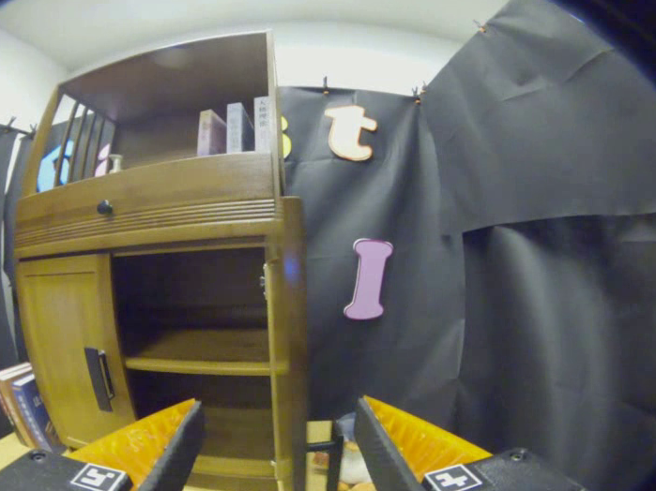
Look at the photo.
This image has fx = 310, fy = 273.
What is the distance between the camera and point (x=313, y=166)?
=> About 40.1 inches.
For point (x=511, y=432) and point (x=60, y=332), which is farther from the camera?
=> Point (x=511, y=432).
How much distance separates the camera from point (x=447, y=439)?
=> About 3.5 inches.
